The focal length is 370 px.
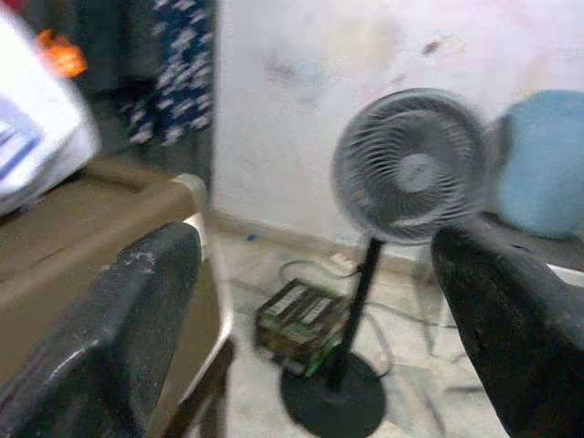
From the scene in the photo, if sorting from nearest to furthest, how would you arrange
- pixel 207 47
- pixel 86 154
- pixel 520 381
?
pixel 520 381
pixel 86 154
pixel 207 47

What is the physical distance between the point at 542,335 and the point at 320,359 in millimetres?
1012

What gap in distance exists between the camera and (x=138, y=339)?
0.211ft

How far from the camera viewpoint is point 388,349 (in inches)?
43.71

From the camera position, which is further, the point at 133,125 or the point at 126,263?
the point at 133,125

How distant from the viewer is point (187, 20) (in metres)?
1.002

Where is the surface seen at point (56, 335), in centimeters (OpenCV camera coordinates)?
(-3.6, 1.7, 5.6)

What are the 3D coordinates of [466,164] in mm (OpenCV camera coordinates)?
(284, -90, 606)

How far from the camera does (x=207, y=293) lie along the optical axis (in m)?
0.433

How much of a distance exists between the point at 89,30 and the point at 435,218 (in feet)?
2.617

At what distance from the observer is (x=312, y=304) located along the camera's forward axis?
40.89 inches

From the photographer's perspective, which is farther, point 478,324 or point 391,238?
point 391,238

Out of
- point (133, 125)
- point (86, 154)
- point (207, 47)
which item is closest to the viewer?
point (86, 154)

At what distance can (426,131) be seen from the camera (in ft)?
1.964

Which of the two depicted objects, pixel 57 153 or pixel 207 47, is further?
pixel 207 47

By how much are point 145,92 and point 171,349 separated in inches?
37.99

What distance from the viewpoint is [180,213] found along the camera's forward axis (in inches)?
15.12

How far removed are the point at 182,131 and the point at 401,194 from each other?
2.045 feet

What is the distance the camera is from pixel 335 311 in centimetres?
102.5

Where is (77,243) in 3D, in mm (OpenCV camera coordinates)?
(-164, 18, 279)

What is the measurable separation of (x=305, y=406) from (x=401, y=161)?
0.649 metres

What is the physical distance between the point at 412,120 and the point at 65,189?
49.5cm

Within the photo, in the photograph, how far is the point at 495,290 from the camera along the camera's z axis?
0.073m
